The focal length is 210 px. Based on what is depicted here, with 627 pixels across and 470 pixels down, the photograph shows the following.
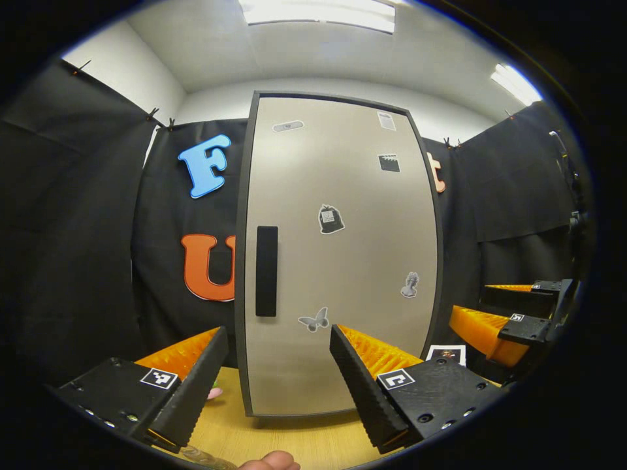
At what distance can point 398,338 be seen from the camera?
1.063 ft

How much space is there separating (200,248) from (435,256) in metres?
0.778

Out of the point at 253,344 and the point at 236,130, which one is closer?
the point at 253,344

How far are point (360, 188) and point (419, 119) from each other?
132.1 cm

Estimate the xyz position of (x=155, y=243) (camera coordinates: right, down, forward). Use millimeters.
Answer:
(-655, 40, 693)

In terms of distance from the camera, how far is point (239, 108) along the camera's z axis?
1265 millimetres

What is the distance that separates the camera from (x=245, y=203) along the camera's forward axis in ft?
1.010

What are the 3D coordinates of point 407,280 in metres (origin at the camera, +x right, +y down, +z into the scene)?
(0.170, 0.090, 0.341)

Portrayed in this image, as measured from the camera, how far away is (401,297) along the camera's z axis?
0.335 metres

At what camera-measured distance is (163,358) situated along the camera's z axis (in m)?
0.071

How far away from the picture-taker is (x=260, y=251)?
28.3 centimetres

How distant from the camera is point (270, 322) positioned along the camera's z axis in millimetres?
291

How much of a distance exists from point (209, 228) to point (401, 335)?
0.769m

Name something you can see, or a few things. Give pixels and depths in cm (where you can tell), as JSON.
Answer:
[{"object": "pale wooden desk", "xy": [294, 440]}, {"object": "dark upright handle", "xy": [266, 270], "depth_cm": 28.3}, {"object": "cabinet door", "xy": [339, 262], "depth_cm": 32.3}]

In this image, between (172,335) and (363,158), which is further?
(172,335)

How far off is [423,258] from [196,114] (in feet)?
6.119

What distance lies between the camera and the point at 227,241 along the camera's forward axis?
75.8cm

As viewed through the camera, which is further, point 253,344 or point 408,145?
point 408,145
